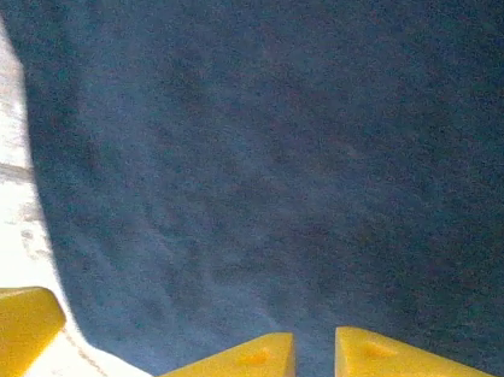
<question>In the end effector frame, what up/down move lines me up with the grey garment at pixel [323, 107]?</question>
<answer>Up by 3.3 cm</answer>
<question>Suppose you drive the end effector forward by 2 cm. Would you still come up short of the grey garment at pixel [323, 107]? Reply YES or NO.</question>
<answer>YES</answer>
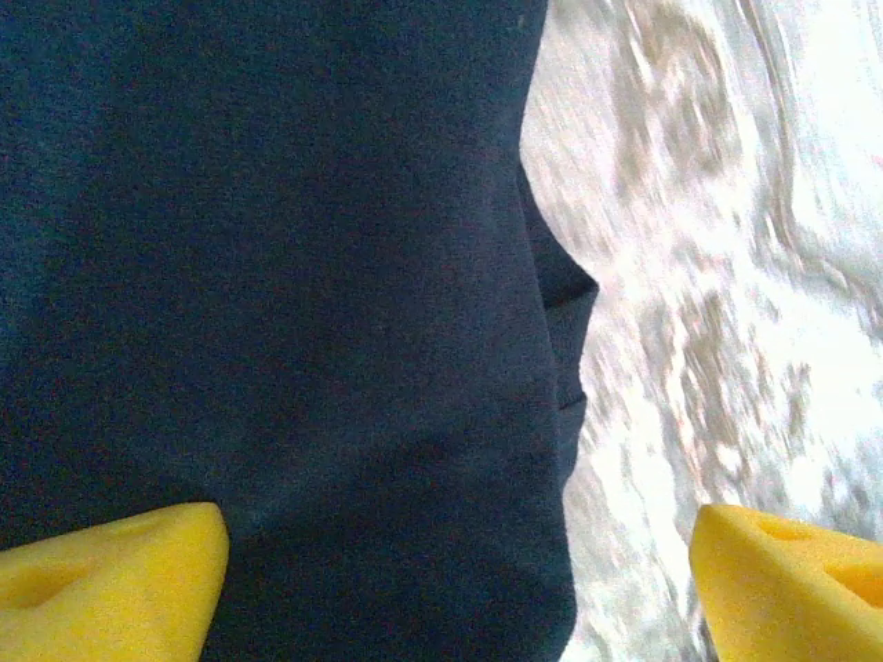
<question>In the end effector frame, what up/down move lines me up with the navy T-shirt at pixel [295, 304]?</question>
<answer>Up by 3.6 cm</answer>
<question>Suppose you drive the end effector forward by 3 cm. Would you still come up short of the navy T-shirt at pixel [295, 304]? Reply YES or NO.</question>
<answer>NO</answer>
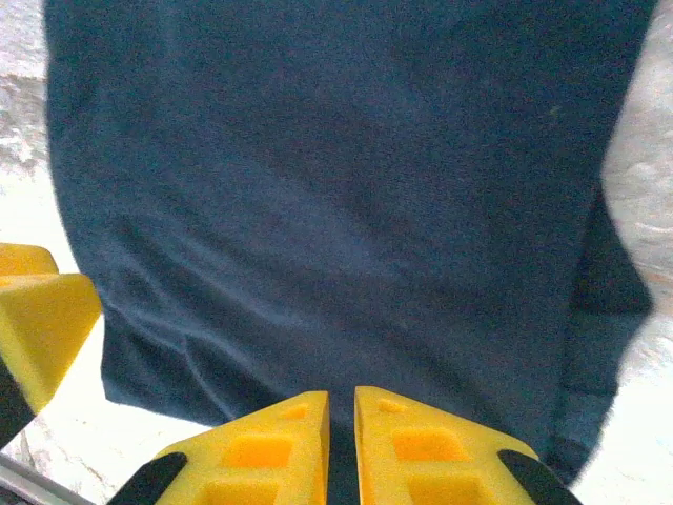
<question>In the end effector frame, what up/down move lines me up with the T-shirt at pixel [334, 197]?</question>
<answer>Up by 2.7 cm</answer>
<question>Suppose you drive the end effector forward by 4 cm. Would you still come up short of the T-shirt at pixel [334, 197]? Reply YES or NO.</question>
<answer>YES</answer>
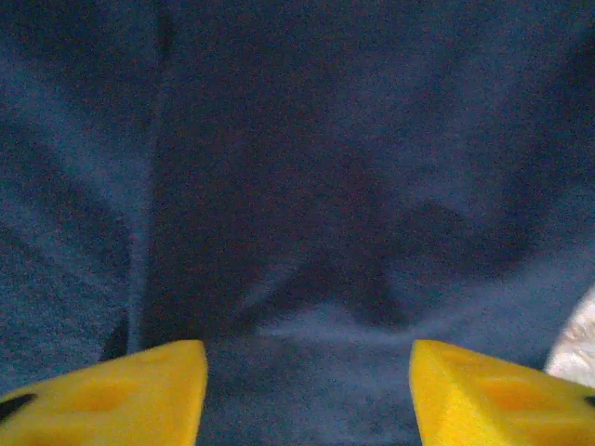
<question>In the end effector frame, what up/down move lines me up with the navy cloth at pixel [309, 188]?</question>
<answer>Up by 3.7 cm</answer>
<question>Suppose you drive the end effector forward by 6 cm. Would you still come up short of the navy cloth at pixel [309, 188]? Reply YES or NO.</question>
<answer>NO</answer>
